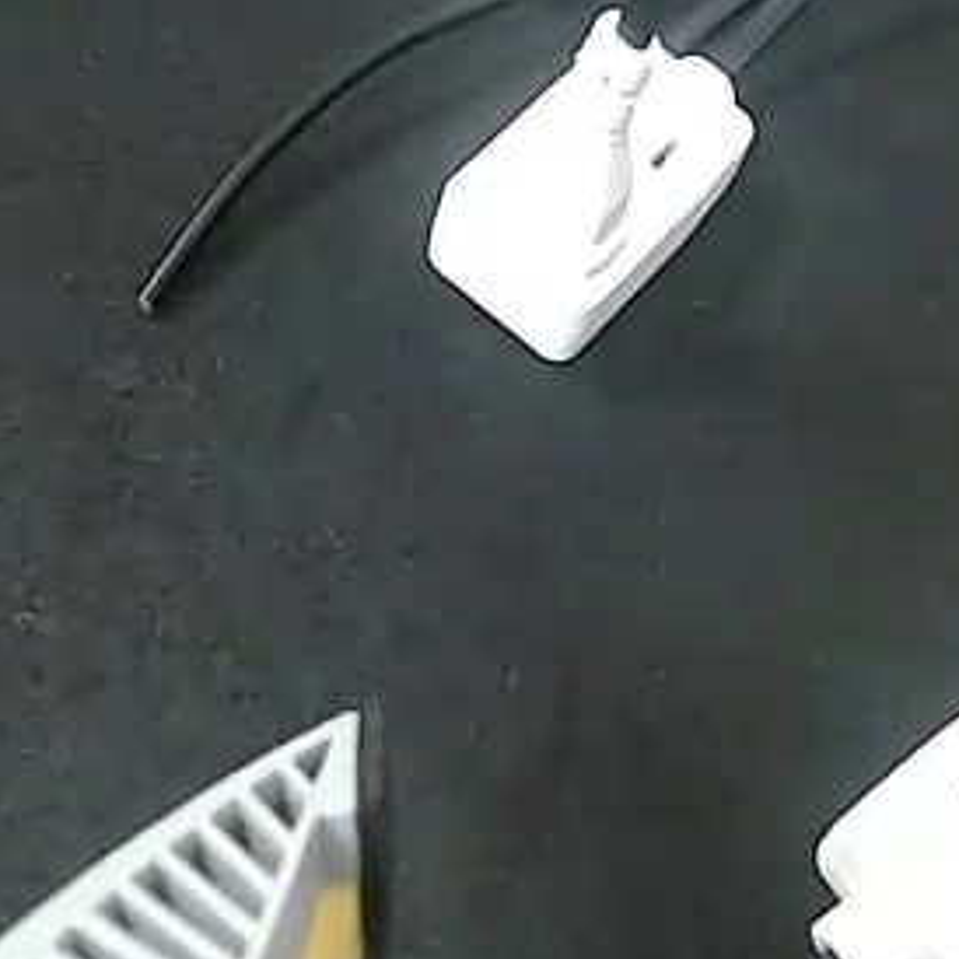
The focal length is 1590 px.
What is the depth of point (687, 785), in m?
0.216
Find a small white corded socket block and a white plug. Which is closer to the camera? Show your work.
Small white corded socket block: pixel (603, 180), depth ≈ 22.6 cm
White plug: pixel (953, 880), depth ≈ 19.0 cm
Depths: 19.0 < 22.6
Closer: white plug
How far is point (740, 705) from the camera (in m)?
0.221
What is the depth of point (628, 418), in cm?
24.3
